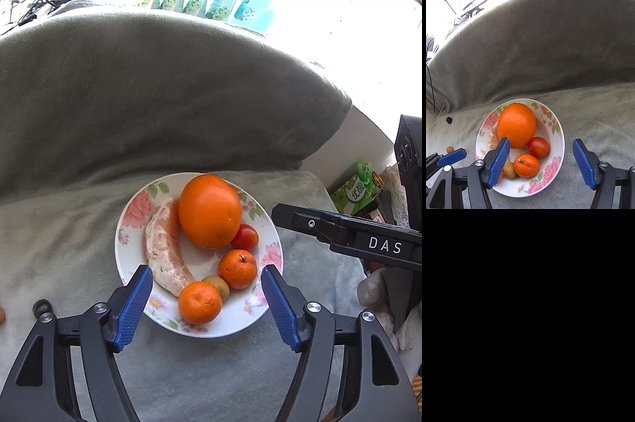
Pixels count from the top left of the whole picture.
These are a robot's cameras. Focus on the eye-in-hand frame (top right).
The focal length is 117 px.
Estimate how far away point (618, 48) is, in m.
0.146
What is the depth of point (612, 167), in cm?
6.5
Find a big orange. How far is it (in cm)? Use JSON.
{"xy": [516, 125], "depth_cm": 16.4}
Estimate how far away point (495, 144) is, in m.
0.201
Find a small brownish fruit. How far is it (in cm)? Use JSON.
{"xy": [509, 169], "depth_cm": 17.0}
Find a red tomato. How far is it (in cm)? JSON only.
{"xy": [538, 146], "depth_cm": 16.8}
